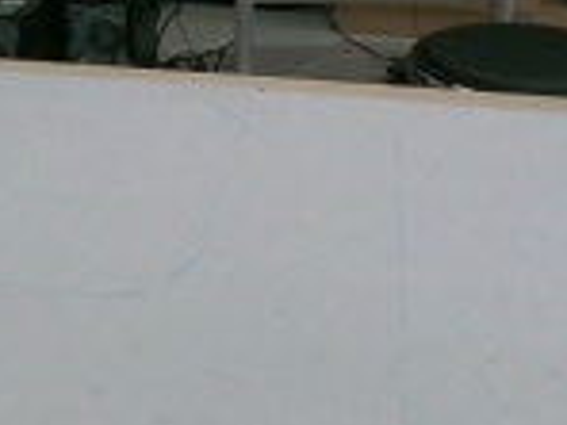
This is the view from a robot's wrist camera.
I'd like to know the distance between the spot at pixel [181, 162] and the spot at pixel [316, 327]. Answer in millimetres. I get 127mm.
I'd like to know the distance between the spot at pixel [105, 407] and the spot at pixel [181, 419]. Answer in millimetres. I get 22mm.
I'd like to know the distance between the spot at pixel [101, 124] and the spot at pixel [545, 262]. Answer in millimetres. I get 209mm.
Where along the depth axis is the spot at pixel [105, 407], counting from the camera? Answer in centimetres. Maybe 23.0cm.
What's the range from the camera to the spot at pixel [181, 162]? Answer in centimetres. Around 36.6cm.
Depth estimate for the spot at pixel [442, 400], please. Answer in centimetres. Close to 24.2cm.
